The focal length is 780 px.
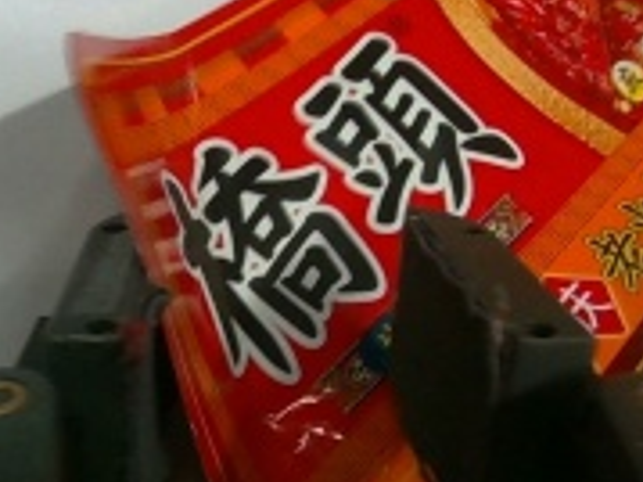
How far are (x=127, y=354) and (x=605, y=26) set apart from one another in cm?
12.0

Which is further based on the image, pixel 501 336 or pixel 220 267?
pixel 220 267

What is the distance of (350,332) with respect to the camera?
0.107 metres

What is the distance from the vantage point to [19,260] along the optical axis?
10.7cm

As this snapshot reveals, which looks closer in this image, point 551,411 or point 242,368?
point 551,411

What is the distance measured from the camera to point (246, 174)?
0.117 m

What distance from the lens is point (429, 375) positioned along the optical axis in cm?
8.6

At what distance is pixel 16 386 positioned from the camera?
0.221ft

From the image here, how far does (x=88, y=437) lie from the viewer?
0.238ft

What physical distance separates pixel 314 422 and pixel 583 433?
40mm

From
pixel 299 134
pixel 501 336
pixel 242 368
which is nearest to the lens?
pixel 501 336

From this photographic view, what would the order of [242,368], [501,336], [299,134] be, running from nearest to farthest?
[501,336]
[242,368]
[299,134]

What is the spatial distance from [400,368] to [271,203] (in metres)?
0.034

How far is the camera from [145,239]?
0.307ft

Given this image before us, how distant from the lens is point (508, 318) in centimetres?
7.4

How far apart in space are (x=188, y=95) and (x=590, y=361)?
74 millimetres

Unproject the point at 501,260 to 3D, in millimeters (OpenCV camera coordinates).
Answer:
(19, 2, 86)

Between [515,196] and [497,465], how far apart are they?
0.066 metres

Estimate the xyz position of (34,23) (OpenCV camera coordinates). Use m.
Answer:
(-0.048, -0.036, 0.125)

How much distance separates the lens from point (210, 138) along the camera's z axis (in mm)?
118

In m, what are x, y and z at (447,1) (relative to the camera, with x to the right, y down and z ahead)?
(0.022, -0.043, 0.146)

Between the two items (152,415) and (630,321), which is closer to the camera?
(152,415)
